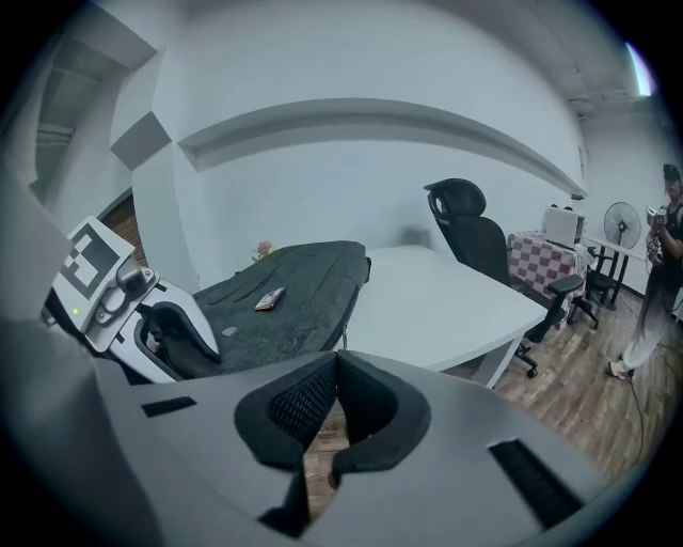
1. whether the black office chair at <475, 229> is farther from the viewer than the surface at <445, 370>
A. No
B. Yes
B
